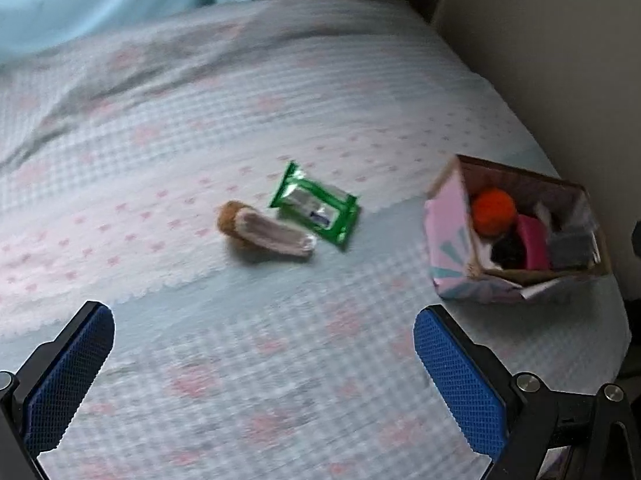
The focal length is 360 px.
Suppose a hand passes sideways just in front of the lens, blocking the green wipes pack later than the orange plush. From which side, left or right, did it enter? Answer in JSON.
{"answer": "right"}

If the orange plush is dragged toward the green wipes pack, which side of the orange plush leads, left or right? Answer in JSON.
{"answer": "left"}

